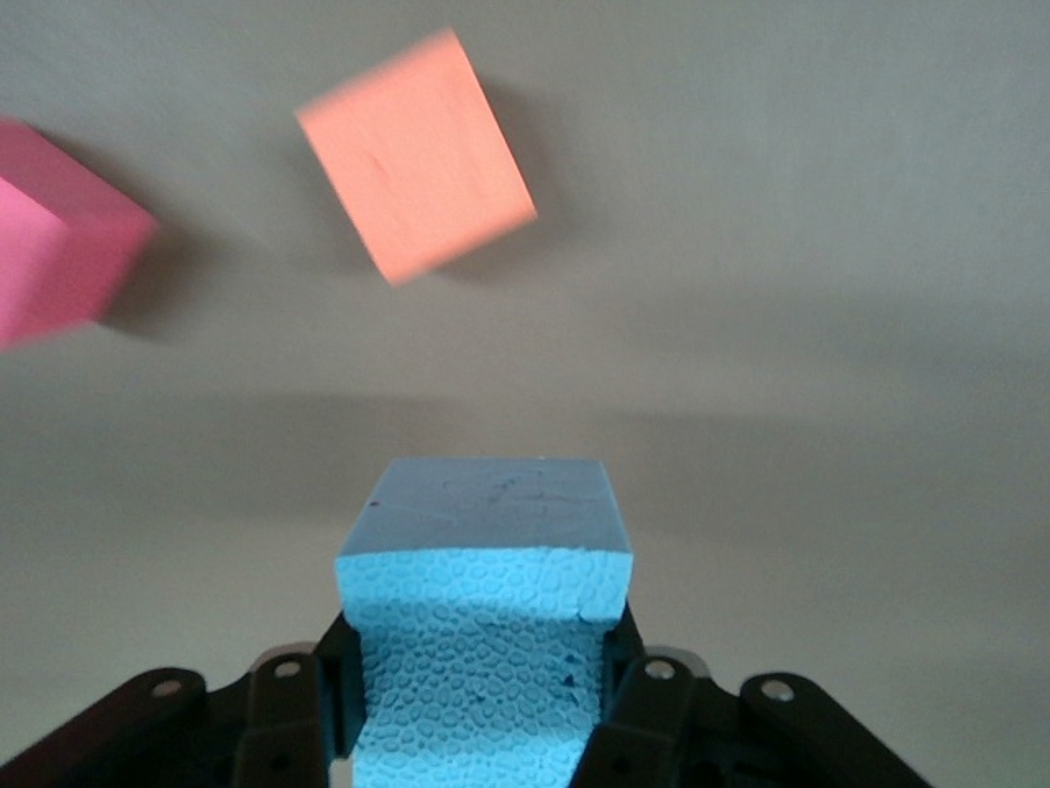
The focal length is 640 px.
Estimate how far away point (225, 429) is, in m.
0.30
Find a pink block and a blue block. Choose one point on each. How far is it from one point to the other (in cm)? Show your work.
Pink block: pixel (74, 237), depth ≈ 23.1 cm
Blue block: pixel (483, 570), depth ≈ 13.0 cm
Difference in the image plane ≈ 18.4 cm
Depth difference = 23.1 - 13.0 = 10.1 cm
Distance = √(difference in the image plane² + depth difference²) = √(18.4² + 10.1²) = 21.0 cm
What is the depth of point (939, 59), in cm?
26.4
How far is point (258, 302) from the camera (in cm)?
28.6
